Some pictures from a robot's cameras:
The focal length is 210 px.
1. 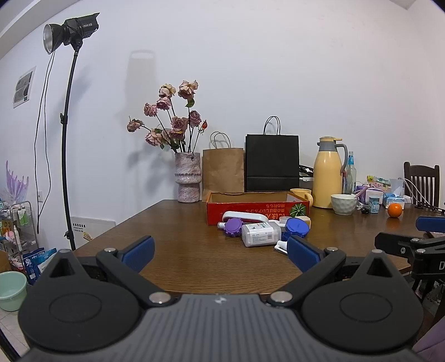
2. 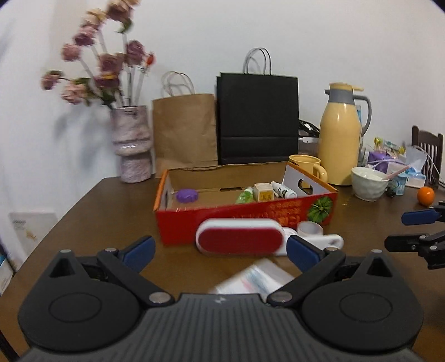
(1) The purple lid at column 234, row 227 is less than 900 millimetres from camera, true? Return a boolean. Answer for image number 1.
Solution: true
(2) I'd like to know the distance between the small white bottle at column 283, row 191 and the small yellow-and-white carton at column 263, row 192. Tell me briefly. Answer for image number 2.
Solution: Around 54 millimetres.
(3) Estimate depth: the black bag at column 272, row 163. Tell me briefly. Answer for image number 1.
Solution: 948 millimetres or so.
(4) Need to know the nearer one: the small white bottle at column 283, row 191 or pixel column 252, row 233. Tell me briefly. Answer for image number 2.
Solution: Pixel column 252, row 233.
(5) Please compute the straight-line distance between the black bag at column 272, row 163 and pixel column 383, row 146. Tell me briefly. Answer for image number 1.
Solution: approx 780 millimetres
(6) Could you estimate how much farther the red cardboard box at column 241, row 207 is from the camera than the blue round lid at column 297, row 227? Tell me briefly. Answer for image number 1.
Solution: 118 millimetres, approximately.
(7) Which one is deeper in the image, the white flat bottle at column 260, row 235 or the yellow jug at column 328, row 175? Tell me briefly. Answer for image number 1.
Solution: The yellow jug, by depth.
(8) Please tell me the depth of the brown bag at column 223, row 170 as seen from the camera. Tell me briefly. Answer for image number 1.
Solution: Somewhere near 1013 millimetres.
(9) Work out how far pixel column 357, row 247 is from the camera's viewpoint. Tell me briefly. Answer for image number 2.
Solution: Pixel column 357, row 247 sits about 298 millimetres away.
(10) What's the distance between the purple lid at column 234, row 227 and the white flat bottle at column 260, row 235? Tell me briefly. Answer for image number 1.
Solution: They're about 89 millimetres apart.
